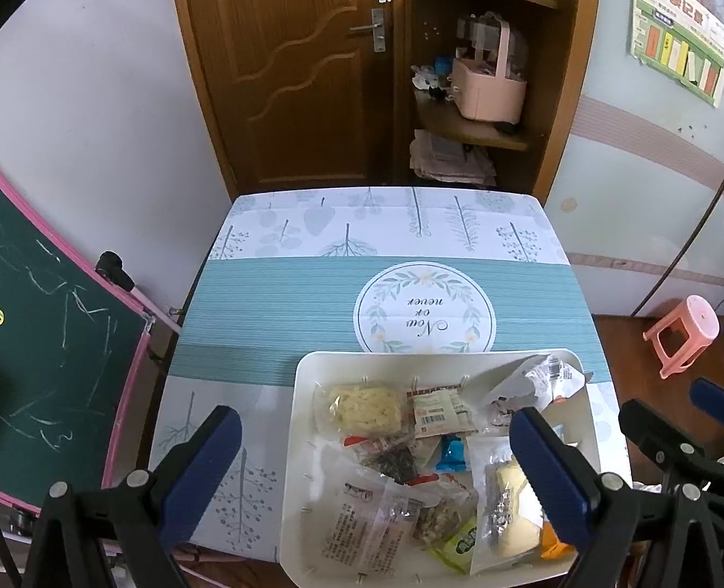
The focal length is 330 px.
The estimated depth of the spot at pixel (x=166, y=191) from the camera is 107.3 centimeters.
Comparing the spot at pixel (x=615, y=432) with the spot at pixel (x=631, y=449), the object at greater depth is the spot at pixel (x=631, y=449).
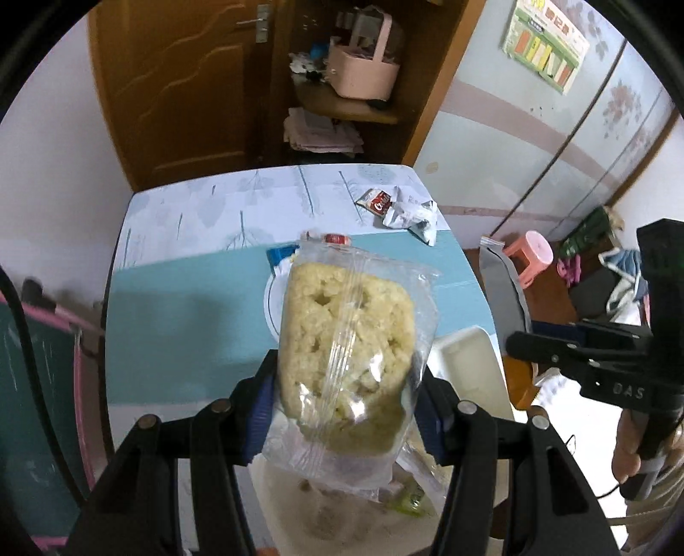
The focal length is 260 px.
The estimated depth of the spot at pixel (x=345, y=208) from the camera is 47.9 centimeters.
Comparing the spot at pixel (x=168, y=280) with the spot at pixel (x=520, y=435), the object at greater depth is the spot at pixel (x=168, y=280).
